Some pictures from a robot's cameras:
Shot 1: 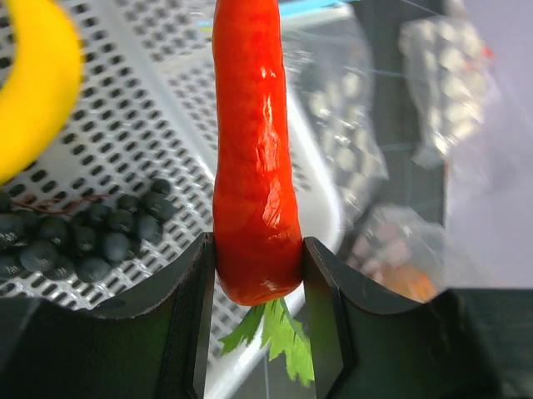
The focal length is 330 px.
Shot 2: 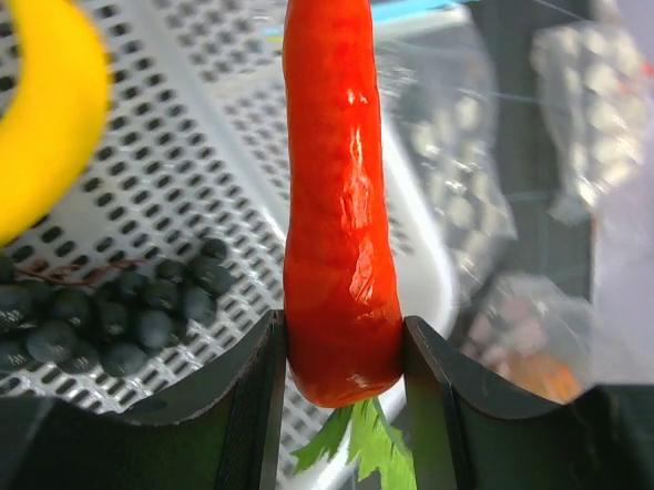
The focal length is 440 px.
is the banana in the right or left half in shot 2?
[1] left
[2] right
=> 1
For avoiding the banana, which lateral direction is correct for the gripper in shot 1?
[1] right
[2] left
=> 1
